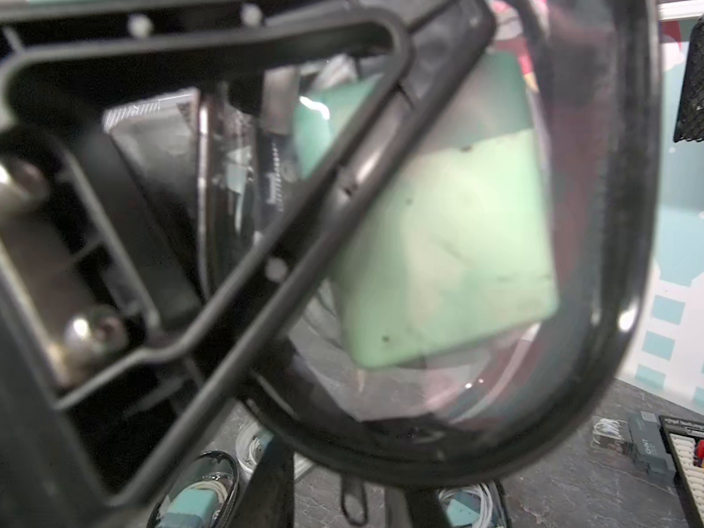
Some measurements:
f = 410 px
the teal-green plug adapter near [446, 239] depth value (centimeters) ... 7
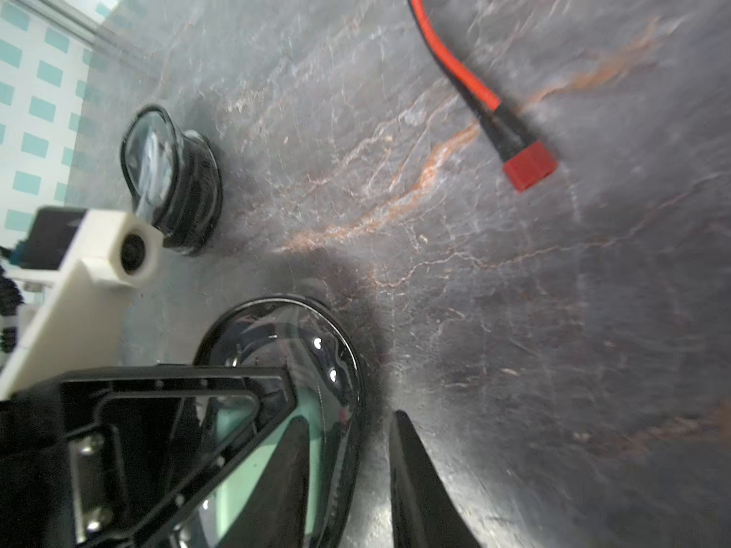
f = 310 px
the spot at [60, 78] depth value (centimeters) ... 49
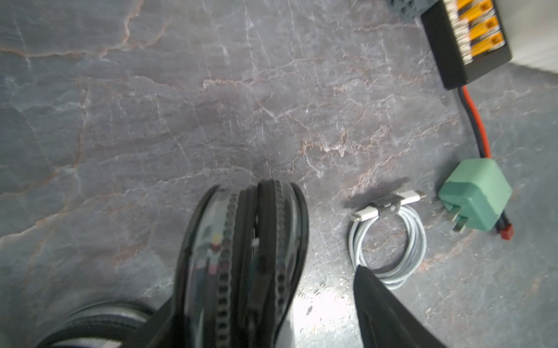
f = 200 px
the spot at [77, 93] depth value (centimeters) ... 11
